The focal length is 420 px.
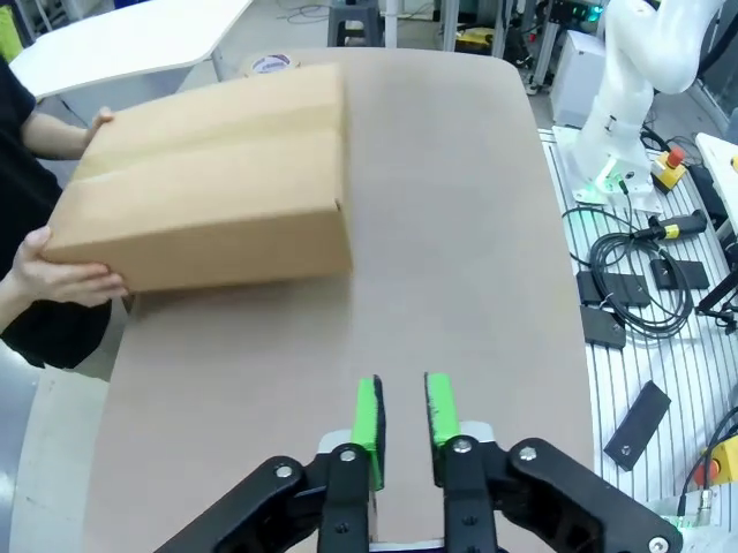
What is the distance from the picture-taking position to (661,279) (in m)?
0.68

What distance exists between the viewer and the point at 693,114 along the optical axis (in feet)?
7.40

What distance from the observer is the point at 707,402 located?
0.56 metres

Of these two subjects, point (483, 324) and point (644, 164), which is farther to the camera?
point (644, 164)

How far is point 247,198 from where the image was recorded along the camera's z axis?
14.26 inches

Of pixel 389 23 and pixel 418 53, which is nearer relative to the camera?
pixel 418 53

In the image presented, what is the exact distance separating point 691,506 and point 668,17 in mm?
756

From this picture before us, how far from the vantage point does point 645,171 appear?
2.449 feet

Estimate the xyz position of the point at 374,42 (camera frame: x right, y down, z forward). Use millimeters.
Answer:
(47, -1405, 2191)

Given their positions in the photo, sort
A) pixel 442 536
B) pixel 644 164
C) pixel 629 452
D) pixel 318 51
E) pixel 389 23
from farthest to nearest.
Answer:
1. pixel 389 23
2. pixel 318 51
3. pixel 644 164
4. pixel 629 452
5. pixel 442 536

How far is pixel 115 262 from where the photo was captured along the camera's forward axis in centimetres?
38.9

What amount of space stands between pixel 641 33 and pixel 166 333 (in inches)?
33.21

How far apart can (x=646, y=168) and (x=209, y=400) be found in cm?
92.3

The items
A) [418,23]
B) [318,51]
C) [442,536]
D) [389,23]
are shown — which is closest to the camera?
[442,536]

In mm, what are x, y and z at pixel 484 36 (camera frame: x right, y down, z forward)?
(735, -1513, 2215)

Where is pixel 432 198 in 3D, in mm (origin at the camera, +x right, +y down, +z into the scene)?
(97, -119, 596)

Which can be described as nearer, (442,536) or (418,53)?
(442,536)

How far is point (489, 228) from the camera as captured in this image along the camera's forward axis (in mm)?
567

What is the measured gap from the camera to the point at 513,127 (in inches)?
26.88

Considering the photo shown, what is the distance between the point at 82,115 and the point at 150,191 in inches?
108.59

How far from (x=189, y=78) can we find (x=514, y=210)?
101.20 inches

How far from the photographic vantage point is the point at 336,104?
1.393ft

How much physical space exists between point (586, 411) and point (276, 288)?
0.41 m
